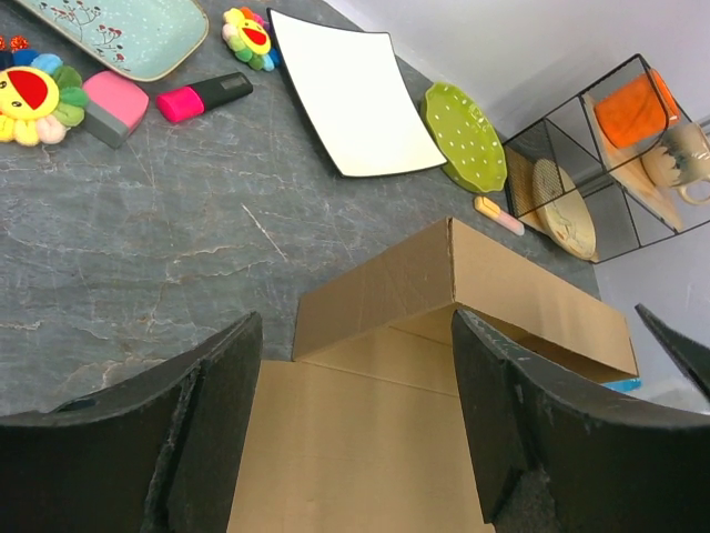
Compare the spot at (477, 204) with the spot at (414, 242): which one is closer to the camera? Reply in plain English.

The spot at (414, 242), by the look of it.

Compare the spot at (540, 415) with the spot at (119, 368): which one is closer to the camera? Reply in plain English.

The spot at (540, 415), by the look of it.

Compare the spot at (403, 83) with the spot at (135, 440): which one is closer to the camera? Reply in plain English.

The spot at (135, 440), by the look of it.

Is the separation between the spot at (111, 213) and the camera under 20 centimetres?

No.

